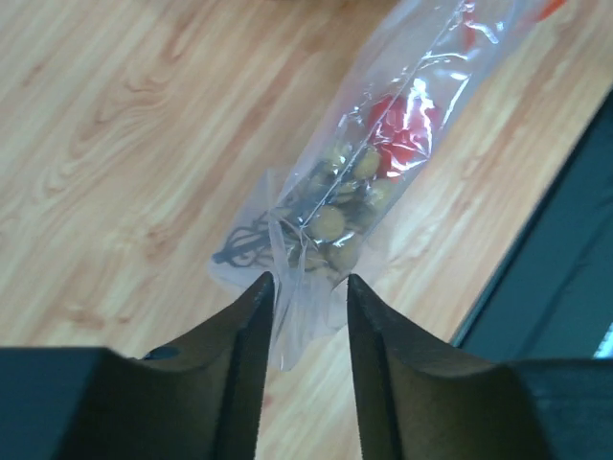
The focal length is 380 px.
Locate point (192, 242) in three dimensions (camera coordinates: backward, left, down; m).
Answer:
(-0.329, 0.106, 0.009)

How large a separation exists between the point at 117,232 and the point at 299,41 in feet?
0.775

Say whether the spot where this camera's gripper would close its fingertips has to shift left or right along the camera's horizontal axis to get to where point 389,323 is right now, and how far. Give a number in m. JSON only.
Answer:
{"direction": "right", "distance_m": 0.020}

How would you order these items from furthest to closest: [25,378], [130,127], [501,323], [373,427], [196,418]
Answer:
[501,323]
[130,127]
[373,427]
[196,418]
[25,378]

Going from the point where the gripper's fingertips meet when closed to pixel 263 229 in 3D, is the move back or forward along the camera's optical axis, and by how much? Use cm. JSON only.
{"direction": "forward", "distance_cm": 18.3}

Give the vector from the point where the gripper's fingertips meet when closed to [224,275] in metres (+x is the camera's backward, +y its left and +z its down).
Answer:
(-0.181, 0.077, 0.017)

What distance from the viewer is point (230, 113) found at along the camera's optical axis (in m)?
0.334

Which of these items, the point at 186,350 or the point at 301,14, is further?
the point at 301,14

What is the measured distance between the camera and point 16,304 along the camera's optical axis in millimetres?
315

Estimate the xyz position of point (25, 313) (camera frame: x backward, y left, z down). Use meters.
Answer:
(-0.315, 0.246, 0.069)

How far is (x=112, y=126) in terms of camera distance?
1.066 ft

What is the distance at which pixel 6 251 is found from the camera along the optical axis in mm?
315

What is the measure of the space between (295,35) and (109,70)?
16.8 cm

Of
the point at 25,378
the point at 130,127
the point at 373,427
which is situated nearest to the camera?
the point at 25,378

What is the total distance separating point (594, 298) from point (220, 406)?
0.410 m

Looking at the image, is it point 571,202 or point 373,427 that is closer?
point 373,427

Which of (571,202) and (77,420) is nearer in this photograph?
(77,420)

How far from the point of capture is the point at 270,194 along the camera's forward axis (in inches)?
13.20

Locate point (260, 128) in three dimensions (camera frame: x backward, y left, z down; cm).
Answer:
(-33.6, 4.8, -9.3)

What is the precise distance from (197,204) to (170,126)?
0.241 ft

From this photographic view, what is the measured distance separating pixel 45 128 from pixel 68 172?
0.043m

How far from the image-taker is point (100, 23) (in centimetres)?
32.6

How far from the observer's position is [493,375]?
3.8 cm

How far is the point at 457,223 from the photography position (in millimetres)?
351

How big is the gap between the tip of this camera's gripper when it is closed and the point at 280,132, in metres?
0.221

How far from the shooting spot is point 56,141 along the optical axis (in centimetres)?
32.0
